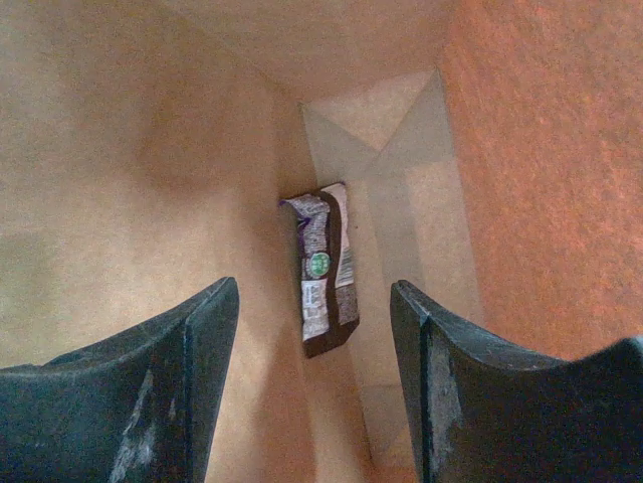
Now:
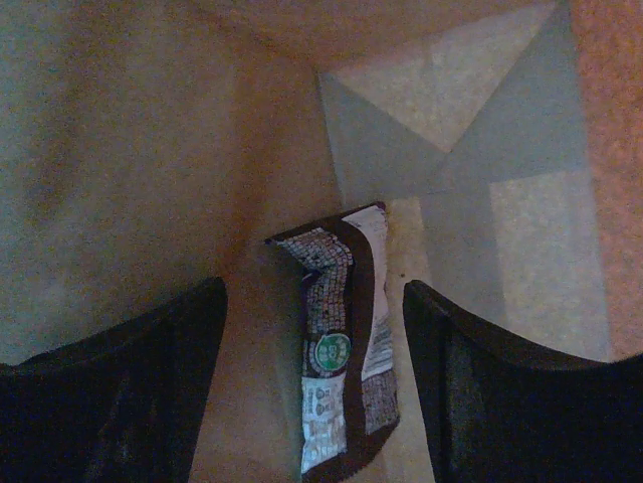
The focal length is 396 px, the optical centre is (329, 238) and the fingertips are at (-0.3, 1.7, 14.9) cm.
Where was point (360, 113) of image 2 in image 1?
[327, 128]
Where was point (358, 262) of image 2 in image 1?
[332, 211]
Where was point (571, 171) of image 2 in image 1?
[446, 161]
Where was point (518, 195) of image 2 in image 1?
[420, 175]
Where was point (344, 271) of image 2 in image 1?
[325, 215]
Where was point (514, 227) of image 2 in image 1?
[419, 194]
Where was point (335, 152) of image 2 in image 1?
[312, 150]
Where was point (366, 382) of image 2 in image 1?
[338, 289]
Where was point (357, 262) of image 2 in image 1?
[332, 211]
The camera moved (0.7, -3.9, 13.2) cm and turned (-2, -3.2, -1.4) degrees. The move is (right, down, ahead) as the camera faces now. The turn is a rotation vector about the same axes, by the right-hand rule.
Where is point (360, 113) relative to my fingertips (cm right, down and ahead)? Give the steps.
Same point in image 1: (327, 128)
Lens distortion: small
Corrected for the turn = (327, 128) rotated by (2, 3.2, 1.4) degrees = (352, 113)
Disparity in x = 352 - 360 = -8 px, too small to triangulate
Depth: about 19.6 cm
Right of the camera = (x - centre x) * depth / focal length = (360 - 329) * 19.6 / 396 = 1.5 cm
Down from the camera = (y - centre y) * depth / focal length = (113 - 238) * 19.6 / 396 = -6.2 cm
From the fingertips = (right, down, depth) - fingertips = (1.5, -6.2, 19.6) - (-0.3, 1.7, 14.9) = (1.8, -7.9, 4.7) cm
Between the fingers? no
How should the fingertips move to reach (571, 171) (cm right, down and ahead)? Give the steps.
Same point in image 1: (446, 161)
Lens distortion: small
Corrected for the turn = (446, 161) rotated by (2, 3.2, 1.4) degrees = (474, 148)
Disparity in x = 474 - 571 = -97 px
Pixels from centre = 474 - 329 = 145 px
Depth = (focal length * move right - pixels from centre * move ahead) / disparity = (396 * 0.7 - 145 * 13.2) / (-97) = (277.2 - 1914) / (-97) = -1636.8 / (-97) = 16.9 cm
Right of the camera = (x - centre x) * depth / focal length = (571 - 329) * 16.9 / 396 = 10.3 cm
Down from the camera = (y - centre y) * depth / focal length = (171 - 238) * 16.9 / 396 = -2.9 cm
From the fingertips = (right, down, depth) - fingertips = (10.3, -2.9, 16.9) - (-0.3, 1.7, 14.9) = (10.6, -4.6, 2.0) cm
Between the fingers? no
